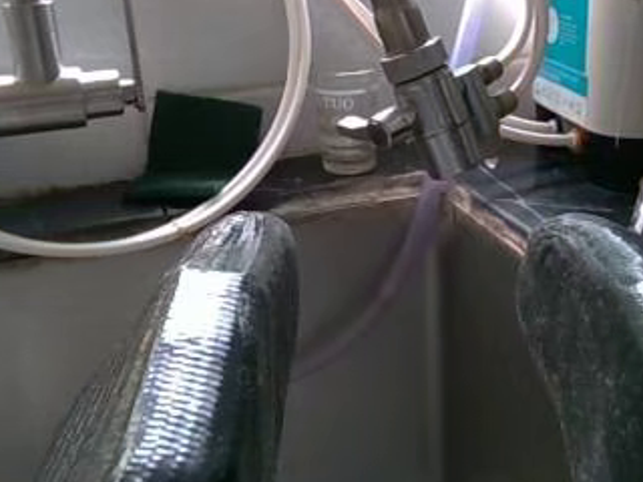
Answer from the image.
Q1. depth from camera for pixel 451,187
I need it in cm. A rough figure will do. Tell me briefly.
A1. From where the picture was taken, pixel 451,187 is about 44cm away.

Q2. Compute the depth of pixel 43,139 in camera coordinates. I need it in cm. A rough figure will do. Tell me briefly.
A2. The depth of pixel 43,139 is 44cm.

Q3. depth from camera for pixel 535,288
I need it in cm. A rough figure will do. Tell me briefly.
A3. Pixel 535,288 is at a depth of 10cm.

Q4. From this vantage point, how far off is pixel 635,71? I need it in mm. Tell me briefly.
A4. Relative to the camera, pixel 635,71 sits at a depth of 371mm.

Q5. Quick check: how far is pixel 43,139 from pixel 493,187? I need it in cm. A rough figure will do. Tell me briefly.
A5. The 3D distance between pixel 43,139 and pixel 493,187 comes to 25cm.

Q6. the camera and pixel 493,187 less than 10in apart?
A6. No

